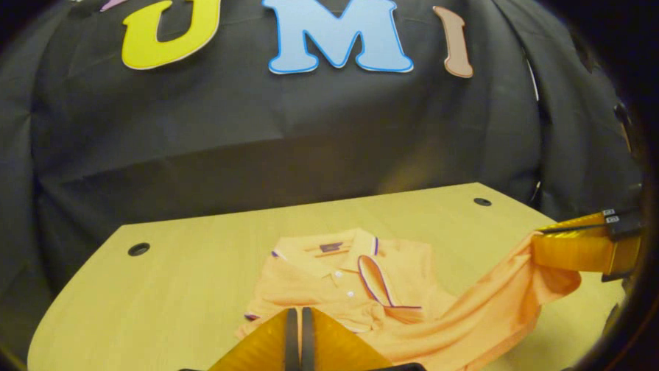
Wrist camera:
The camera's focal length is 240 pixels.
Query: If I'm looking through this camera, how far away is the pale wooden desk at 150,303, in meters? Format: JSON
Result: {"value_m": 0.251}
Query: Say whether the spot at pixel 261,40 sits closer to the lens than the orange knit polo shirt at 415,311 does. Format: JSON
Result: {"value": false}
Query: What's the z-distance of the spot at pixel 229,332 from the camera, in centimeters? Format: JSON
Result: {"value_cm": 22.8}
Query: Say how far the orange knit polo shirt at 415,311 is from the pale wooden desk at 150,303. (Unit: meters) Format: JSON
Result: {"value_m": 0.398}
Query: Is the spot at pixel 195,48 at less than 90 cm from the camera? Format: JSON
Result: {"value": true}
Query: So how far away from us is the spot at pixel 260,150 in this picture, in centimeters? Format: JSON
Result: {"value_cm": 55.8}
